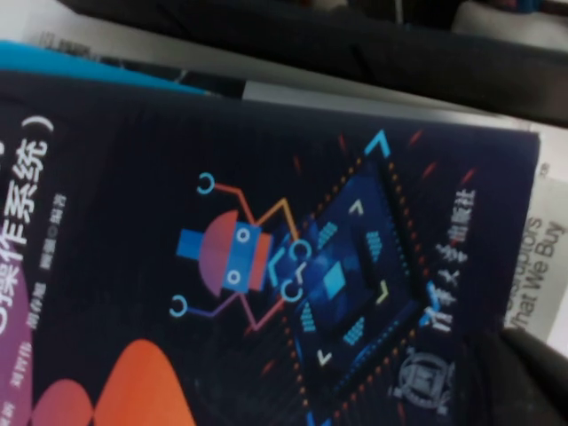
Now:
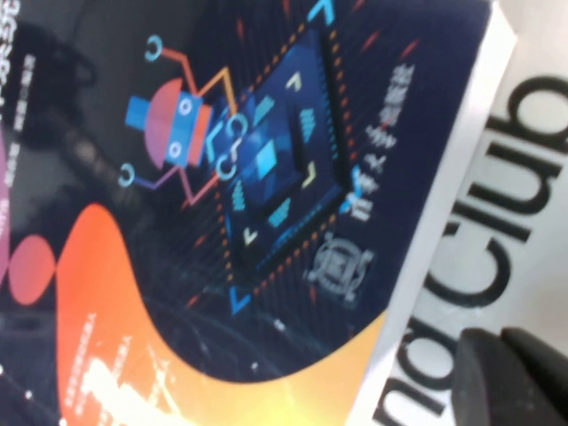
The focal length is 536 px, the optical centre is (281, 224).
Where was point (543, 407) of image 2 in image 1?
on the gripper
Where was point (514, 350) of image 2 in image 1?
on the gripper
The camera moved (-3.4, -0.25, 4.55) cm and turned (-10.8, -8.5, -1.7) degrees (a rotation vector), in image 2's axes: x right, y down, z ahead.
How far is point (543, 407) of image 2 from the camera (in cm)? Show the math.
Match in image 1: it moves with the camera, so can't triangulate
Depth by eye ~ 8.4 cm
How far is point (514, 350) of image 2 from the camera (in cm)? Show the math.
Match in image 1: it moves with the camera, so can't triangulate
Depth by eye ~ 10.4 cm
